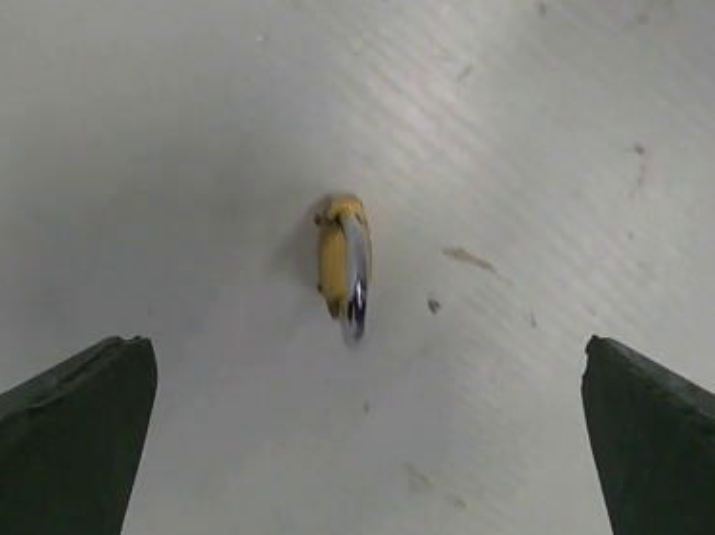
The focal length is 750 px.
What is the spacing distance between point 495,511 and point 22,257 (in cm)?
15.4

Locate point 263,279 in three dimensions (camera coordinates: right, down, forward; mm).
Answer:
(-26, 3, 209)

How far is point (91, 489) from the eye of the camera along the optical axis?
0.385 ft

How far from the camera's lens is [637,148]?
0.21 metres

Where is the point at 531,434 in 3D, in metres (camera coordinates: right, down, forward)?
(0.052, 0.049, 0.222)

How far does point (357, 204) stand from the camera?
0.20 metres

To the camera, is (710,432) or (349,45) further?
(349,45)

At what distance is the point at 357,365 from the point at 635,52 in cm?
11.6

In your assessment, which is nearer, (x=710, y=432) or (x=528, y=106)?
(x=710, y=432)

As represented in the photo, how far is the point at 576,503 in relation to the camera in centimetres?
22.7

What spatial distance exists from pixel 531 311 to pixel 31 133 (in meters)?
0.14

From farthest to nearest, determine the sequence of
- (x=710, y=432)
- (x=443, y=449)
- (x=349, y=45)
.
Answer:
(x=443, y=449)
(x=349, y=45)
(x=710, y=432)

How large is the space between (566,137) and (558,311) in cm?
5.0

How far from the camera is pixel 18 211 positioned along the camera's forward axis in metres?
0.20

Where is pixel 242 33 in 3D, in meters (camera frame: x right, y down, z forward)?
(-0.030, -0.062, 0.197)

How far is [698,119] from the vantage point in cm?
21.0

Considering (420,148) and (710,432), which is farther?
(420,148)

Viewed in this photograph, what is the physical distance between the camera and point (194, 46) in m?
0.20

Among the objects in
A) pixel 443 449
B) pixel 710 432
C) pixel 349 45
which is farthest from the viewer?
pixel 443 449

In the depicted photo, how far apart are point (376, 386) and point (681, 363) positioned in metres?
0.09

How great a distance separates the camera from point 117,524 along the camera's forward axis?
13.0 cm

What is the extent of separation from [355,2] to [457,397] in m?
0.11

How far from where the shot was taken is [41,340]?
0.21 m
